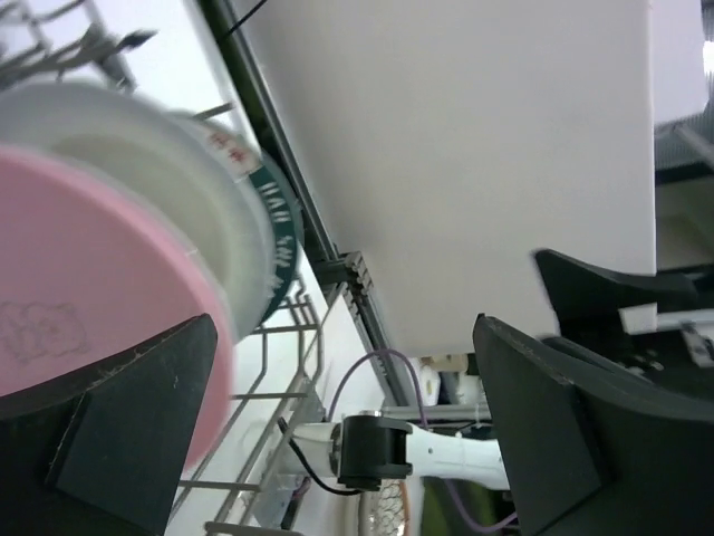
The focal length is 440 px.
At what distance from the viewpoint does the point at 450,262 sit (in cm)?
89.3

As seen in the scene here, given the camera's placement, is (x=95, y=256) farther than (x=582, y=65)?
No

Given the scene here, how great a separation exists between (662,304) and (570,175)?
0.465 metres

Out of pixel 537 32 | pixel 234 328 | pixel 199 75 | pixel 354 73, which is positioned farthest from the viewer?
pixel 354 73

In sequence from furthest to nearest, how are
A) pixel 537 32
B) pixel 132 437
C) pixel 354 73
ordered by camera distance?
pixel 354 73 → pixel 537 32 → pixel 132 437

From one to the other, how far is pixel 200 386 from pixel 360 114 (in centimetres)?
72.7

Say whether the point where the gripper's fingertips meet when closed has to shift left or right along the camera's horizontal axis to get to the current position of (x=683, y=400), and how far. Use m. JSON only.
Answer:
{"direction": "right", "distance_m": 0.061}

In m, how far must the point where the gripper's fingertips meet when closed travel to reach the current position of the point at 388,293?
0.827

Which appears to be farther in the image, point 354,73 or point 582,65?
point 354,73

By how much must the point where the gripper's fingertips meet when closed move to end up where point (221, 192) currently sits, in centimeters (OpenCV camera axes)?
(-6.8, -5.9, 8.5)

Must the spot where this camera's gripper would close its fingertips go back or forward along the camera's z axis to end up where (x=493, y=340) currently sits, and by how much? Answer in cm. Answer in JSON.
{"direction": "back", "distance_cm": 2.5}

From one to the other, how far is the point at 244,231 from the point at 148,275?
0.266 feet

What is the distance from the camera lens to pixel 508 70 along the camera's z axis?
69.0 cm

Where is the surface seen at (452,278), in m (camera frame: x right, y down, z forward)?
(0.190, 0.021, 0.911)

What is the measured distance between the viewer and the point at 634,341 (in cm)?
33.1

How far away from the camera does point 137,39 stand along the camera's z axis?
0.995 feet

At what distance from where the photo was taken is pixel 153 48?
1.521 feet

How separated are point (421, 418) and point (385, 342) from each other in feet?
0.707

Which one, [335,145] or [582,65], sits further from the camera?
[335,145]

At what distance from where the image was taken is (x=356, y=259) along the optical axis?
0.911 metres

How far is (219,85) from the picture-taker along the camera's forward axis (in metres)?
0.563

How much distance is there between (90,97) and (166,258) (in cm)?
10.8

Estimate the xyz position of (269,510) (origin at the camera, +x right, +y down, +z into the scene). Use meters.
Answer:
(-0.113, 0.298, 0.535)

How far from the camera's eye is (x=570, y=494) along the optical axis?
81 millimetres

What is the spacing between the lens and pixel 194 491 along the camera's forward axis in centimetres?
43.2

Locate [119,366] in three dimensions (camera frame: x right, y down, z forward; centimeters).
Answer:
(-5.3, 2.2, 9.6)

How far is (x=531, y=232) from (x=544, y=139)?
17.4 centimetres
